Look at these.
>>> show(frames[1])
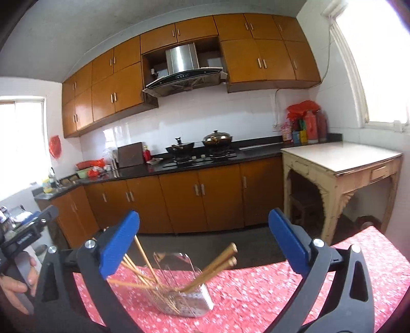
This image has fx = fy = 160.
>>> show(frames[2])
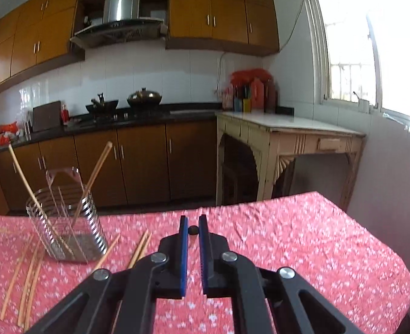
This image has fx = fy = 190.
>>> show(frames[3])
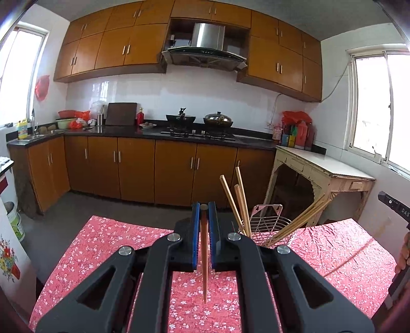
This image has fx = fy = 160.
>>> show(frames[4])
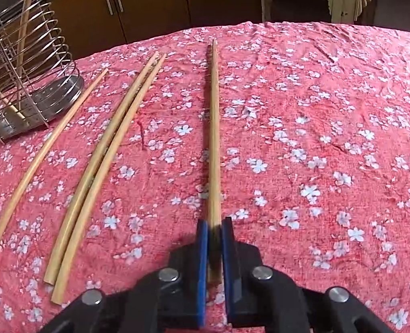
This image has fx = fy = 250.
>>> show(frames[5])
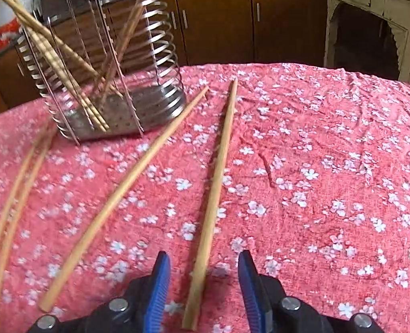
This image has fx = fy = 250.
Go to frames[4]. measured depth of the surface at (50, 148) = 0.2 m
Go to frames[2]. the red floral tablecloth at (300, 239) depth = 0.3 m
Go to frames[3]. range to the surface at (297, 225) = 0.3 m
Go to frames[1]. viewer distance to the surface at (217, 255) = 1.2 m
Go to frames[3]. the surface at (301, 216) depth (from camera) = 0.3 m
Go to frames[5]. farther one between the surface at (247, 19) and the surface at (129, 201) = the surface at (247, 19)
